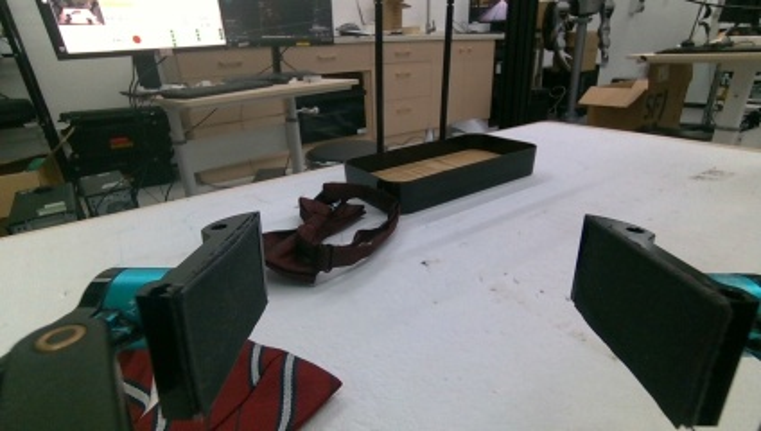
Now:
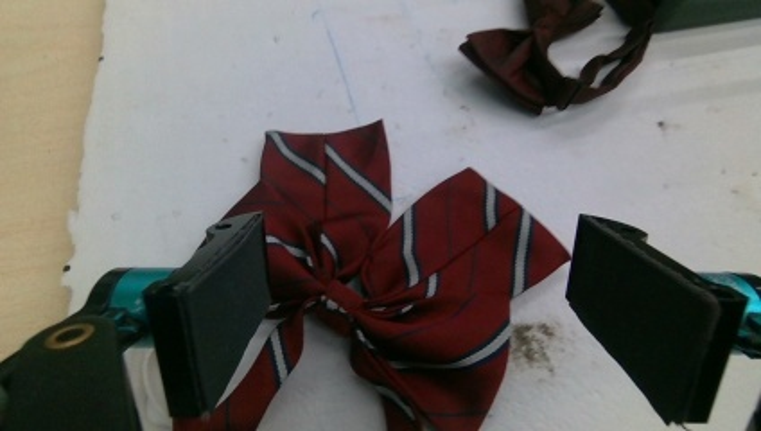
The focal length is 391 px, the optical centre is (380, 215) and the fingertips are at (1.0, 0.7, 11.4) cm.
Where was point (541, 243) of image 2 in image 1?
[307, 377]
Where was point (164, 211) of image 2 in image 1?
out of view
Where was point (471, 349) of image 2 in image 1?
out of view
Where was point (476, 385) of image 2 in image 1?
out of view
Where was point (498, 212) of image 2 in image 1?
[261, 365]
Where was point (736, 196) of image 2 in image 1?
[495, 292]
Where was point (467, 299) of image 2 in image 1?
out of view
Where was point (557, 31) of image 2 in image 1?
[324, 224]
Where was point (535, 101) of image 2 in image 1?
[305, 271]
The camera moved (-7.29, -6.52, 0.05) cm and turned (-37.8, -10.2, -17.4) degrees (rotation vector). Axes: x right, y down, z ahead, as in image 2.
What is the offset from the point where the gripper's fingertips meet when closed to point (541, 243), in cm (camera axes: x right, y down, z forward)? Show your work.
In image 1: (307, 377)
Lens distortion: small
With the camera's turn undone = (307, 377) rotated by (37.8, 10.2, 17.4) degrees = (377, 93)
Shift in x = 377 - 541 = -164 px
Pixels from centre = 377 - 380 = -3 px
Depth = (focal length · move right - pixels from centre · move ahead) / shift = (391 · (-7.29) - (-3) · 0.05) / (-164) = (-2850.39 - (-0.15)) / (-164) = -2850.24 / (-164) = 17.4 cm
Right of the camera = (x - centre x) · depth / focal length = (541 - 380) · 17.4 / 391 = 7.2 cm
Down from the camera = (y - centre y) · depth / focal length = (243 - 215) · 17.4 / 391 = 1.2 cm
Offset = (right, down, depth) - fingertips = (7.2, 1.2, 17.4) - (1.0, 0.7, 11.4) = (6.2, 0.5, 6.0) cm
Would the fingertips close on that exact spot? no
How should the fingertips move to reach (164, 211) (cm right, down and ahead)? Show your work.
In image 1: out of view, so can't triangulate
Depth by eye ≈ 17.7 cm
Right of the camera = (x - centre x) · depth / focal length = (164 - 380) · 17.7 / 391 = -9.8 cm
Down from the camera = (y - centre y) · depth / focal length = (211 - 215) · 17.7 / 391 = -0.2 cm
Offset = (right, down, depth) - fingertips = (-9.8, -0.2, 17.7) - (1.0, 0.7, 11.4) = (-10.8, -0.9, 6.3) cm
Would the fingertips close on that exact spot? no
